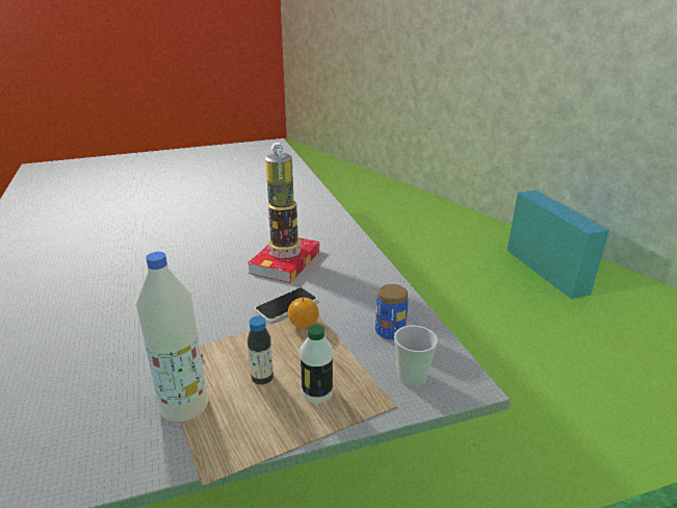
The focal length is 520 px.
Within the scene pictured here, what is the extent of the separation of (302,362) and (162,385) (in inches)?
9.50

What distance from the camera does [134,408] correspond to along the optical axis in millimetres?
935

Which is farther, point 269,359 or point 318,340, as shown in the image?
point 269,359

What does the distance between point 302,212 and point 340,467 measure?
848 millimetres

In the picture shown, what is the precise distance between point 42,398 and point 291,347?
48.5 cm

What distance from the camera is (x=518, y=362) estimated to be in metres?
2.167

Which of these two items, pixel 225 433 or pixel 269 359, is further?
pixel 269 359

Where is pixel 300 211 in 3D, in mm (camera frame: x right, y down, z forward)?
(-130, -139, 1708)

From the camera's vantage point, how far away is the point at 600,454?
1.765m

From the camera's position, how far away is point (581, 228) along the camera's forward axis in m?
2.453

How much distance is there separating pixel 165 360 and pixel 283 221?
556 mm

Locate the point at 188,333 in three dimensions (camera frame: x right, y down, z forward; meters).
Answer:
(-0.247, 0.131, 0.841)

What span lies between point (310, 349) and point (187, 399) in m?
0.230

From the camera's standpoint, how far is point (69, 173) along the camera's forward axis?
203.3cm

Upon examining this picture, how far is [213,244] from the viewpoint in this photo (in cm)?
150.4

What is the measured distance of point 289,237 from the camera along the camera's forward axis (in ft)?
4.390

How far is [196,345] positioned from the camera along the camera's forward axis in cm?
86.8

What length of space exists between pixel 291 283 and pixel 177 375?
0.499m

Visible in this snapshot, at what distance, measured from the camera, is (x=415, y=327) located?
1004mm

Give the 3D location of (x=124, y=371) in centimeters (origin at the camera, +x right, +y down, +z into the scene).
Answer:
(-43.1, 23.5, 102.3)
